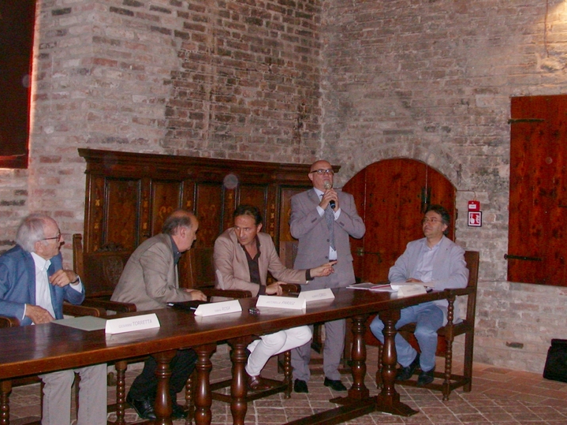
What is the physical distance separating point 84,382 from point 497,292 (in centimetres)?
409

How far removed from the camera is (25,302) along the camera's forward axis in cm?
419

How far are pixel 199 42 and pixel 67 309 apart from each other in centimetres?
297

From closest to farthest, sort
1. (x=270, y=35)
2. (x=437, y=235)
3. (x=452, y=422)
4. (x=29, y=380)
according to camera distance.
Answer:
(x=29, y=380)
(x=452, y=422)
(x=437, y=235)
(x=270, y=35)

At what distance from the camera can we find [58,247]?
14.2 ft

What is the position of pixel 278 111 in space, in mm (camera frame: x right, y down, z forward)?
(-47, -1002, 7329)

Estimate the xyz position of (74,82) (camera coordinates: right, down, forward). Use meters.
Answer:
(-1.64, -1.02, 5.80)

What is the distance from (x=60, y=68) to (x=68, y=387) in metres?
2.99

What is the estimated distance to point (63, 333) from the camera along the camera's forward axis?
333 centimetres

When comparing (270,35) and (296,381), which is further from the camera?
(270,35)

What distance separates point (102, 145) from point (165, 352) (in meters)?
2.70

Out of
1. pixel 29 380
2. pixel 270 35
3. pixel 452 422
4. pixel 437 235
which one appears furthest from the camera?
pixel 270 35

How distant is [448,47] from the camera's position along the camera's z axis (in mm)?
6992

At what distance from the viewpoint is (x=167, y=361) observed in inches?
144

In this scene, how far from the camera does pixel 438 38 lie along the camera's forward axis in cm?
706

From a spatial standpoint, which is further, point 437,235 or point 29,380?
point 437,235

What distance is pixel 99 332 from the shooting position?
337 cm

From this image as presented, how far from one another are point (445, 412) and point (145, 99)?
3.42 meters

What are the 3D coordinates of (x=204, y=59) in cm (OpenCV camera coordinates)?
(-71, -137, 662)

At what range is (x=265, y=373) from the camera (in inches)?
242

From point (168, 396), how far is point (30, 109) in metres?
3.09

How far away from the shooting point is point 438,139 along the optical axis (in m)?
7.04

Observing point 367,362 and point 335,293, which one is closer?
point 335,293
